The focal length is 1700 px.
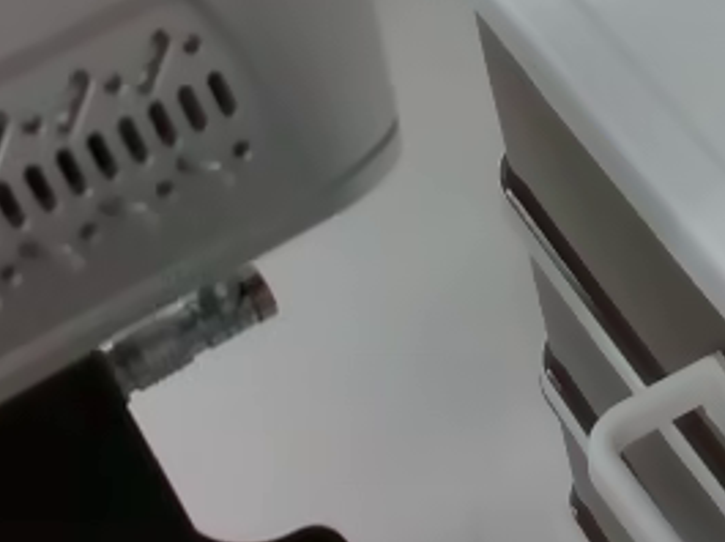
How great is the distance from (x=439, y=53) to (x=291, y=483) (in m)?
0.21

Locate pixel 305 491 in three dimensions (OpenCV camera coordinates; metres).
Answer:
(-0.020, 0.078, 0.607)

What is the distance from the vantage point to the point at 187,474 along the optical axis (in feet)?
2.04

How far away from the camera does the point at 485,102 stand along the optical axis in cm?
69.9

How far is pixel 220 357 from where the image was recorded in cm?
64.8

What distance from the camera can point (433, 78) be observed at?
713mm

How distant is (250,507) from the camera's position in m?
0.61

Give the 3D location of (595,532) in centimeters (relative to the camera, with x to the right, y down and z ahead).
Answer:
(7.8, 8.8, 57.1)

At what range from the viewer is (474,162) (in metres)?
0.68

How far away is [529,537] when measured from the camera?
0.58 meters

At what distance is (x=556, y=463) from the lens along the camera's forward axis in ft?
1.95

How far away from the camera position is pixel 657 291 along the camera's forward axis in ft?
1.15

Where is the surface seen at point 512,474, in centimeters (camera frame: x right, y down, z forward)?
(5.2, 7.1, 59.4)

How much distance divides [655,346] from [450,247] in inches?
11.47
